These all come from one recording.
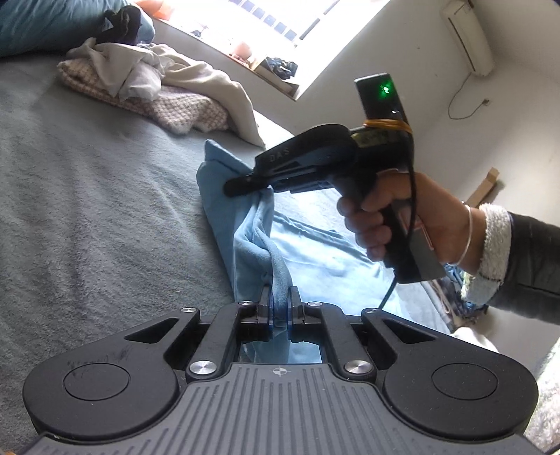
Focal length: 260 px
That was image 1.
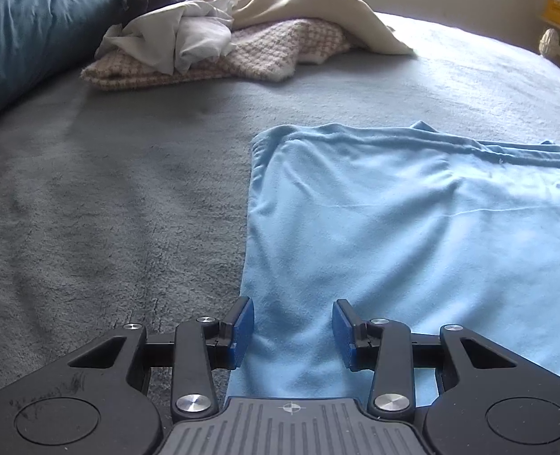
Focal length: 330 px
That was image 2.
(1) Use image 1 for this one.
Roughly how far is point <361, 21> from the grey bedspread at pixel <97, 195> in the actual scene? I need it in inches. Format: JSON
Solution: {"result_in": 85.0}
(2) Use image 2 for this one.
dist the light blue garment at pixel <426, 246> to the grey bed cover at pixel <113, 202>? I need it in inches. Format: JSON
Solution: {"result_in": 8.9}
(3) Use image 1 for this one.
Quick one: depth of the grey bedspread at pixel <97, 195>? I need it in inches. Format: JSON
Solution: {"result_in": 8.2}
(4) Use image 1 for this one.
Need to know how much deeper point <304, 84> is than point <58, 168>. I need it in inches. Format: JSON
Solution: {"result_in": 61.5}
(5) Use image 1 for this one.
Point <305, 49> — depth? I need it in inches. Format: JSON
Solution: {"result_in": 78.8}
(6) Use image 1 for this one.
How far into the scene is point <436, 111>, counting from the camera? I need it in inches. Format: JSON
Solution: {"result_in": 79.4}
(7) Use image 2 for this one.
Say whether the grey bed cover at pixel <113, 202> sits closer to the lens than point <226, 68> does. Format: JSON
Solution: {"result": true}
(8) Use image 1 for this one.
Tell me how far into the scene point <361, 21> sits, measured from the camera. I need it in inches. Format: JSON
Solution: {"result_in": 57.7}
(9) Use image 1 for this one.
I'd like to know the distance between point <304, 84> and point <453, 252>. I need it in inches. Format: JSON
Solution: {"result_in": 75.4}
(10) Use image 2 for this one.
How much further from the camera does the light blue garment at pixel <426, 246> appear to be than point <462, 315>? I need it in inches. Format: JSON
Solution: {"result_in": 1.4}
